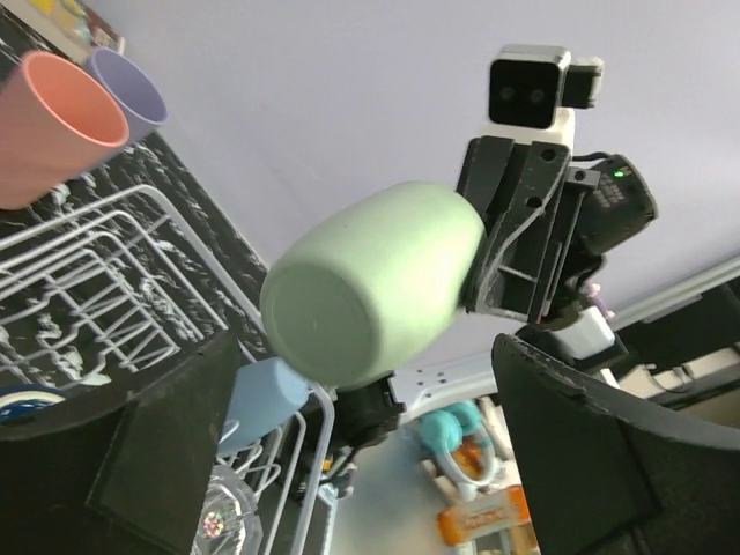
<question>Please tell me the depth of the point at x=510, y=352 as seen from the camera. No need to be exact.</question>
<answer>13 centimetres</answer>
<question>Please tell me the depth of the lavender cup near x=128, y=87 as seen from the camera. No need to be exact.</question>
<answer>48 centimetres</answer>
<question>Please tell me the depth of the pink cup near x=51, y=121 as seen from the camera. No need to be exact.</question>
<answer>34 centimetres</answer>
